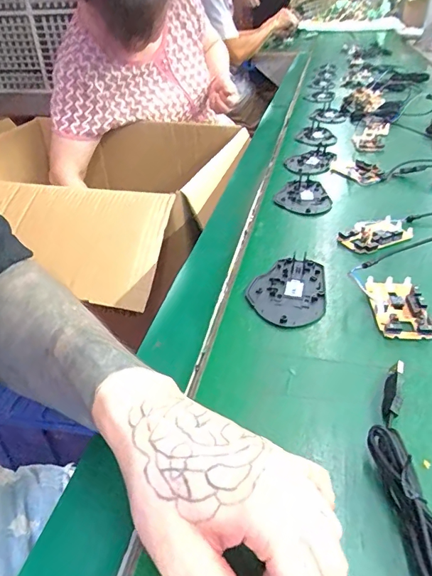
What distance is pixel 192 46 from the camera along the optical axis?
42.05 inches

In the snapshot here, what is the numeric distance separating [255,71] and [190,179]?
4.776 ft

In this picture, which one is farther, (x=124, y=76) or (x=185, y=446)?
(x=124, y=76)

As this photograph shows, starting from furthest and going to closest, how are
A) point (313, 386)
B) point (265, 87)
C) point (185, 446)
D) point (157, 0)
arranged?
point (265, 87)
point (157, 0)
point (313, 386)
point (185, 446)

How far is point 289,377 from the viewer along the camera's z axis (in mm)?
343

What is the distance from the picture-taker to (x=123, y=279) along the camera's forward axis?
66.2 centimetres

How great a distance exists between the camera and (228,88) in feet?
3.468

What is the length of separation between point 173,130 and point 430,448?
86.2cm

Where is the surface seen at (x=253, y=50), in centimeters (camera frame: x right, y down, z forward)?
(18.0, -114.4, 210.1)

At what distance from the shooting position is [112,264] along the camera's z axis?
2.174 feet

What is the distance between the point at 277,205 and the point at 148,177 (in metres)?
0.527

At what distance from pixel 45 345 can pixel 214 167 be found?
735mm

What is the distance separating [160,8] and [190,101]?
10.47 inches

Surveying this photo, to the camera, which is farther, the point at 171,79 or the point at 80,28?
the point at 171,79

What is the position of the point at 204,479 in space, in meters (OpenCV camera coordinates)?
(-0.005, 0.082, 0.187)

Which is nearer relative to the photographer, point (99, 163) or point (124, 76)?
point (124, 76)

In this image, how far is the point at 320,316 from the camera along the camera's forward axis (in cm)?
39.6

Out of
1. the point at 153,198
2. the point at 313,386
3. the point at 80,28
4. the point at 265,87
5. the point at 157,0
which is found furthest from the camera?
the point at 265,87

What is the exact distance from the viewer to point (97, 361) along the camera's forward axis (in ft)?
0.808

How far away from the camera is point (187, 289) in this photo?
505mm

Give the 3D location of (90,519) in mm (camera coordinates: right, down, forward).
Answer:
(-73, 134, 254)

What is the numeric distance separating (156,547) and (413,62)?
2.298 metres

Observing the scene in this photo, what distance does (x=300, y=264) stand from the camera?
46.1 centimetres
